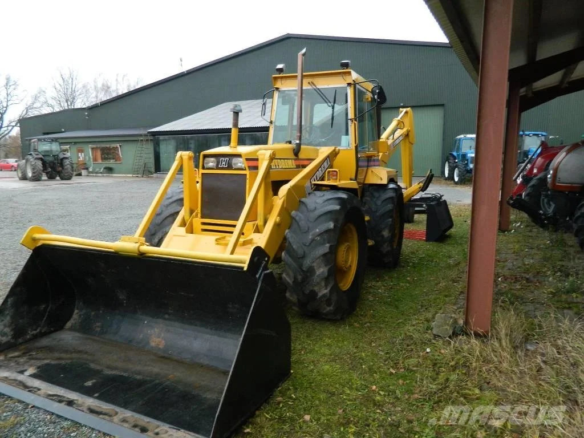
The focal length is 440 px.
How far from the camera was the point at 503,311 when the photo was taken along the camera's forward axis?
13.4 feet

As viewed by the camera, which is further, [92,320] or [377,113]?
[377,113]

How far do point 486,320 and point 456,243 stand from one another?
4.42 m

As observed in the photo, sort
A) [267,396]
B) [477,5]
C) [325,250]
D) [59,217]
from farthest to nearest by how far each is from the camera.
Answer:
[59,217] > [477,5] > [325,250] > [267,396]

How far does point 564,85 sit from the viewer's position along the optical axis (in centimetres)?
966

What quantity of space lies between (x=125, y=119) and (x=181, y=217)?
30601 mm

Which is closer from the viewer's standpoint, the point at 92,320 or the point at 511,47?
the point at 92,320

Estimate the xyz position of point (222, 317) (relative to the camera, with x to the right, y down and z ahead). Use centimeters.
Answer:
(-54, 77, 342)

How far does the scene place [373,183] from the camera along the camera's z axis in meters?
5.91

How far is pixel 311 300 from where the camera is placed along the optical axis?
395 cm

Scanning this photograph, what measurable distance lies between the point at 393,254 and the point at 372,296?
125cm

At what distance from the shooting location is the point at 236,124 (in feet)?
15.4

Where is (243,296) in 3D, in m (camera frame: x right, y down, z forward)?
(-0.36, 0.58, 3.27)

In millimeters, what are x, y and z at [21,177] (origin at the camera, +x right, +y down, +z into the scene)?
(-15280, -2367, 24781)

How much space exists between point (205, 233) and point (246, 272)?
5.12 feet

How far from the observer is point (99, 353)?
3.45m

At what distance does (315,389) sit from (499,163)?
7.38ft

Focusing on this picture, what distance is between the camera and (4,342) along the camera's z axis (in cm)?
351

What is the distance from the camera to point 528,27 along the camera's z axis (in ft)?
18.6

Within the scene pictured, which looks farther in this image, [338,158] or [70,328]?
[338,158]

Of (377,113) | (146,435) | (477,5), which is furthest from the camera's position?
(377,113)

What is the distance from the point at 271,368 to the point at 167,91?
29.1 metres

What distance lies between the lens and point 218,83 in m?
27.1
